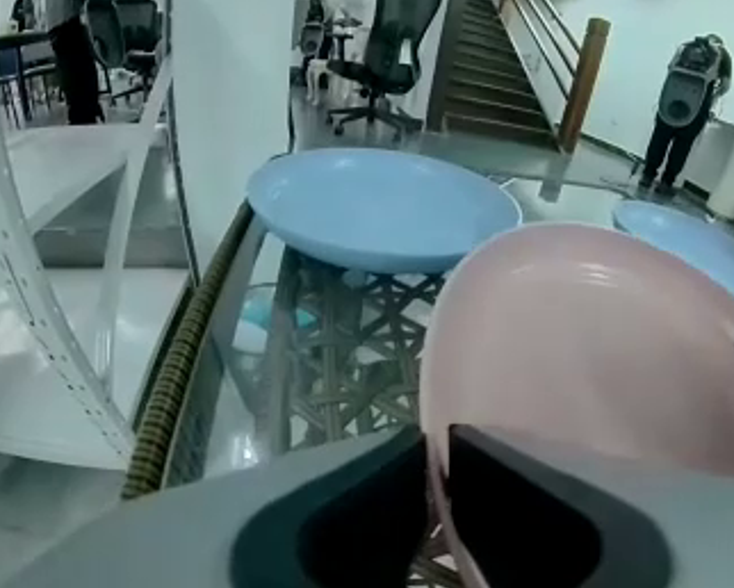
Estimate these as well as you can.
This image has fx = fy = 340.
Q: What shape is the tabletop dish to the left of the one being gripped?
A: It is round, with a shallow curved rim.
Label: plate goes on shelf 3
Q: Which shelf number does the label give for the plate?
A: Shelf 3
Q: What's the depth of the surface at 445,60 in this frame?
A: 2.186m or so.
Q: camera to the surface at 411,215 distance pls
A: The surface at 411,215 sits about 0.328m away.
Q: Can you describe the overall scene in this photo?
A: A gripper holds a pink plate over a glass-topped table with a woven pattern beneath it, and blue plates sit nearby. Behind the table are office chairs, a staircase with a wooden post, and people standing in a bright indoor space.
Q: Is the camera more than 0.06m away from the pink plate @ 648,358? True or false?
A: True.
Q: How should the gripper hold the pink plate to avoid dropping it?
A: Firmly by the rim, moving slowly.
